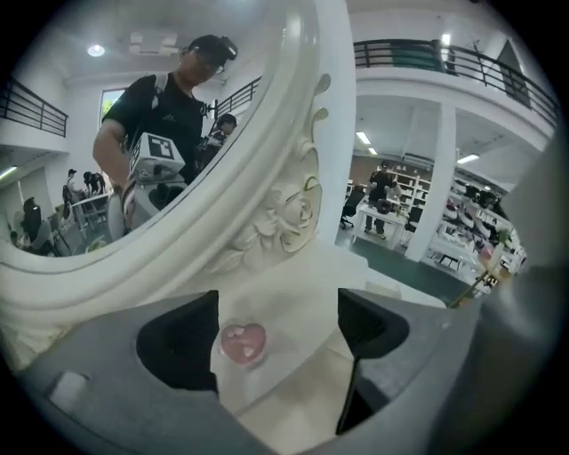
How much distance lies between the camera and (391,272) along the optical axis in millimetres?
1533

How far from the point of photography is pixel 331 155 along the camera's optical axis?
30.6cm

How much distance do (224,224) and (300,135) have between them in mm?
150

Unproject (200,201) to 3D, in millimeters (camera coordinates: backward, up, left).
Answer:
(-101, 20, 68)

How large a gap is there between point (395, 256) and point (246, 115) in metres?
2.692

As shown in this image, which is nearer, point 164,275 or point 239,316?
point 164,275

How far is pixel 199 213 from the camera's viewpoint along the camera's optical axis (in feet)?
0.327

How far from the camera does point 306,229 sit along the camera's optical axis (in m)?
0.248

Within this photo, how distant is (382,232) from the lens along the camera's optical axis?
2.341 meters

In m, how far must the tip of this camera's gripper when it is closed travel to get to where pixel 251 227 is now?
0.083

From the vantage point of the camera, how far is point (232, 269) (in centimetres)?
15.4

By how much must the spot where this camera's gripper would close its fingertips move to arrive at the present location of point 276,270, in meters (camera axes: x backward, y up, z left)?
(-0.107, -0.022, 0.016)

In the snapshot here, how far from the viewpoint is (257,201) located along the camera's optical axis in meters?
0.135

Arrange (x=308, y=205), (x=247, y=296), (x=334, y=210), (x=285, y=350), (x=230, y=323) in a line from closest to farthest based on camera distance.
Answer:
(x=285, y=350)
(x=230, y=323)
(x=247, y=296)
(x=308, y=205)
(x=334, y=210)

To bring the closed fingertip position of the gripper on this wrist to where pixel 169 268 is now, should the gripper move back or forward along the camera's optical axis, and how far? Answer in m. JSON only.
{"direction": "back", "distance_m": 0.022}

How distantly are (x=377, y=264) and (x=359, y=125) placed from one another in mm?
3754

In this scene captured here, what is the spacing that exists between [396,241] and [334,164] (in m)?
2.807

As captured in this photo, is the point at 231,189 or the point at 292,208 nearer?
the point at 231,189

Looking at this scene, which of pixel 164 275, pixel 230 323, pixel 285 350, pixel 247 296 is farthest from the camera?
pixel 247 296

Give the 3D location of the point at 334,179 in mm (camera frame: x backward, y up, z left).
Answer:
(-380, 139, -160)

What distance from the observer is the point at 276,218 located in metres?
0.181

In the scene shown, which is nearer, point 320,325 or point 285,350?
point 285,350

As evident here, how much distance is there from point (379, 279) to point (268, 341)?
34.8 centimetres

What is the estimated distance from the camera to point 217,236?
0.114 meters

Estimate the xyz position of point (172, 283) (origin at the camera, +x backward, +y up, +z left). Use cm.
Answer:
(-9.3, -5.0, 9.6)

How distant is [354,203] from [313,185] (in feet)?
11.178

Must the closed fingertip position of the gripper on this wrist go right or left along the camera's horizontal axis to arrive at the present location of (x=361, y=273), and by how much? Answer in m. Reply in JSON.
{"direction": "right", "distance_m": 0.141}
